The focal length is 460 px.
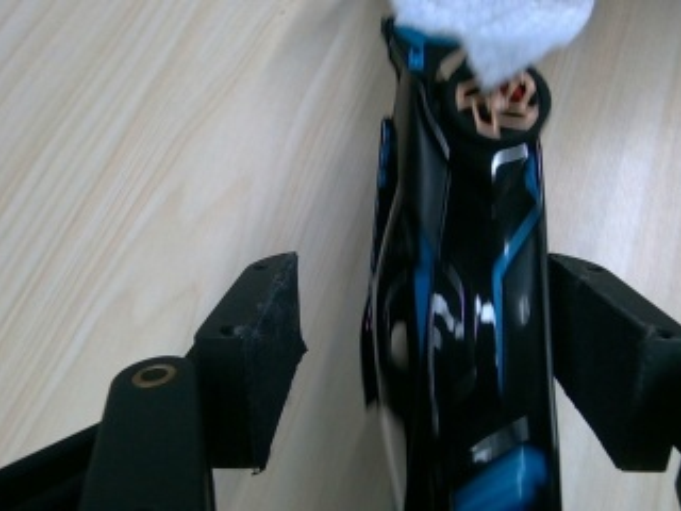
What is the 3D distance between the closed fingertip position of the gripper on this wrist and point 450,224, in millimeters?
36

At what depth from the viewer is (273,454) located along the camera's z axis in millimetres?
139

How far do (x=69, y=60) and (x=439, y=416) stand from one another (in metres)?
0.20

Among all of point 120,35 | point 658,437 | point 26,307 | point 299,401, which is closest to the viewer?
point 658,437

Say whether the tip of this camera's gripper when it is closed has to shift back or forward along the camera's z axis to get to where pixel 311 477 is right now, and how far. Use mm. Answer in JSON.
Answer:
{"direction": "forward", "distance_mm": 24}

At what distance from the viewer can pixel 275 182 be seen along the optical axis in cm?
16.6

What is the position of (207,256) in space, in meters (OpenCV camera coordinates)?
(-0.045, 0.000, 0.162)

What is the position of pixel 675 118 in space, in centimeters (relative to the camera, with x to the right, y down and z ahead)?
(11.6, -4.8, 15.0)

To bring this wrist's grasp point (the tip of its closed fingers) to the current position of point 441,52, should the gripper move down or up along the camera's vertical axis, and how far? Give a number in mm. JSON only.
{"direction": "up", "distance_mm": 46}

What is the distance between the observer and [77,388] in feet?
0.51

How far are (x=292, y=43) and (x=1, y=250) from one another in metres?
0.13

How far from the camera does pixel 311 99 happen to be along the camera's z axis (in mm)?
174

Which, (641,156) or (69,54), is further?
(69,54)

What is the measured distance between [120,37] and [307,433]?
0.567 feet

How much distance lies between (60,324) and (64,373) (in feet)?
0.06

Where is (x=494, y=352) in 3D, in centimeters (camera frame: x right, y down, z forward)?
(2.5, 1.6, 7.4)

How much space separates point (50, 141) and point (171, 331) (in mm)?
93

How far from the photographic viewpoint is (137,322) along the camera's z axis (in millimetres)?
159

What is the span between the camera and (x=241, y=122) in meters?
0.17

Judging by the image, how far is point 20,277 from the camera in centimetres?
17.0

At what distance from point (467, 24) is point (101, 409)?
15.1 centimetres

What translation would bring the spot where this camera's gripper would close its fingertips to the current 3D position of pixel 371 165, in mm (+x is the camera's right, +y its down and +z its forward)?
(-9, -39, 50)

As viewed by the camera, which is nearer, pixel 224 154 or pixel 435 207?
pixel 435 207

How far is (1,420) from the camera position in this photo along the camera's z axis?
156 millimetres

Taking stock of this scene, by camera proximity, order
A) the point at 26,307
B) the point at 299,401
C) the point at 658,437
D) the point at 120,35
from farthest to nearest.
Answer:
the point at 120,35 → the point at 26,307 → the point at 299,401 → the point at 658,437

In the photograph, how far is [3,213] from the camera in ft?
0.59

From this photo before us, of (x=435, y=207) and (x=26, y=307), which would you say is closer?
(x=435, y=207)
